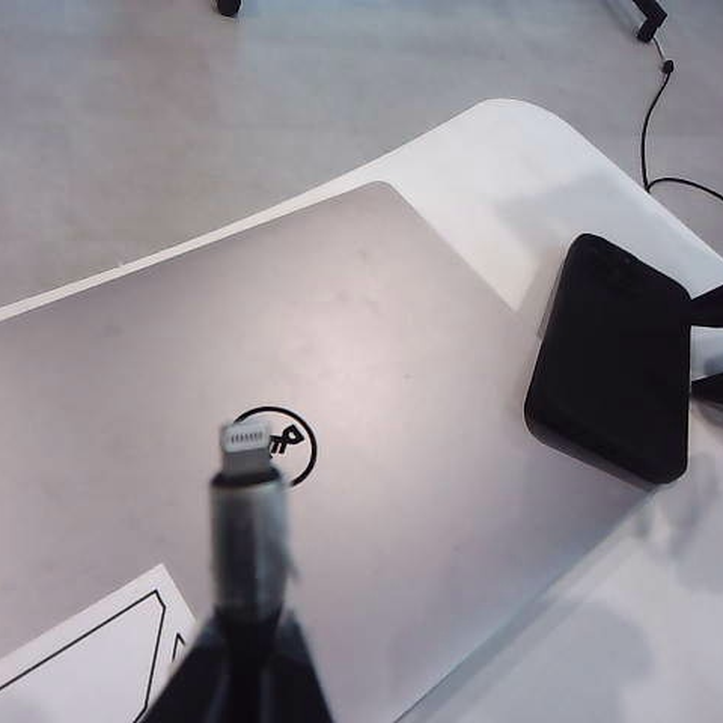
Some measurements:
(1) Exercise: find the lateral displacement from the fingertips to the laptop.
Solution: Should be 10.8 cm left.
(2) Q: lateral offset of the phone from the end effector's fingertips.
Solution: About 15.3 cm right, I think.
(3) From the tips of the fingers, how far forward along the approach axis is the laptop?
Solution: About 15.1 cm.
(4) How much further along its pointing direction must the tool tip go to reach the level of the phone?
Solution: Approx. 23.1 cm.
